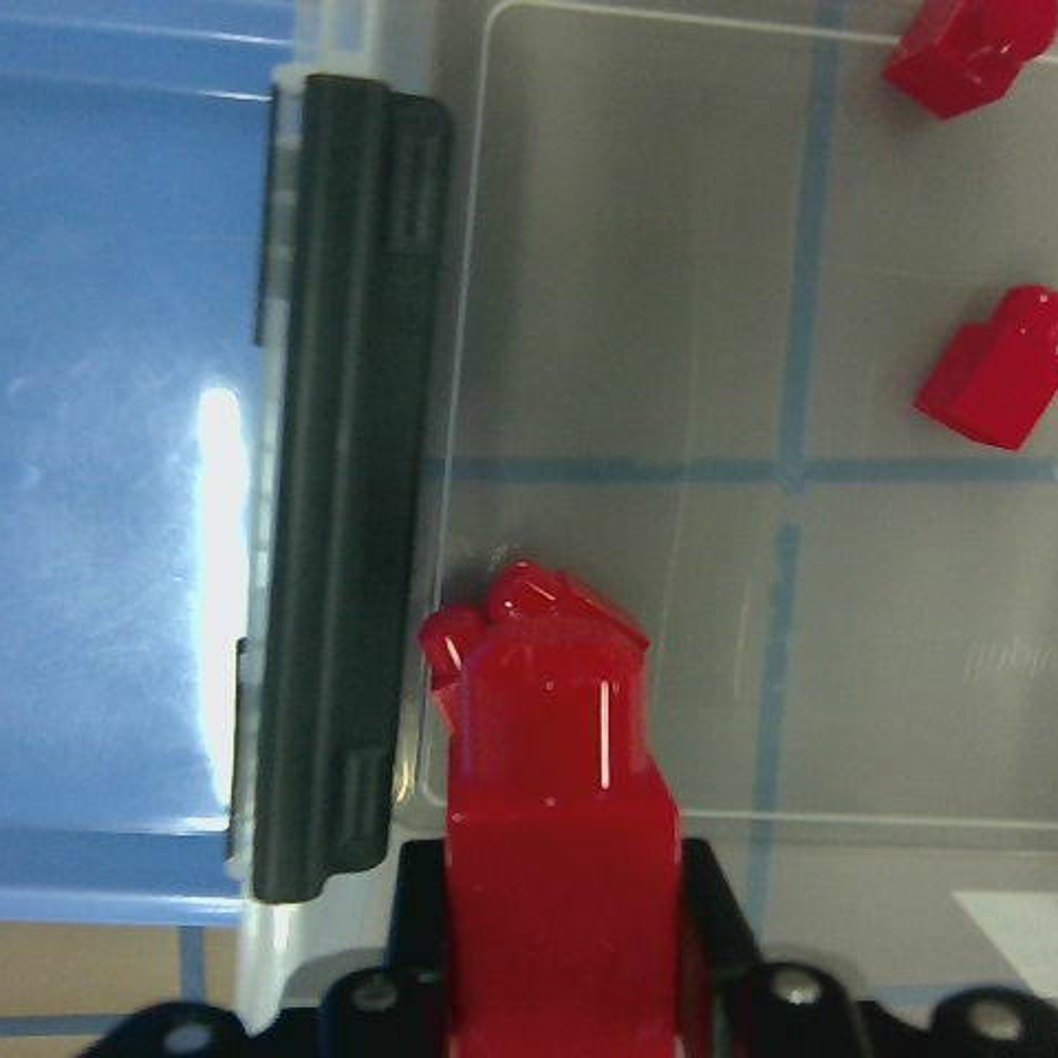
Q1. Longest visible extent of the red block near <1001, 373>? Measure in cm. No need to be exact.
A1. 6 cm

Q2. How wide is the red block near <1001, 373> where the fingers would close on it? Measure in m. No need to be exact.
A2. 0.04 m

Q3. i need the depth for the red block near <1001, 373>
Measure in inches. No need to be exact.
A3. 15 in

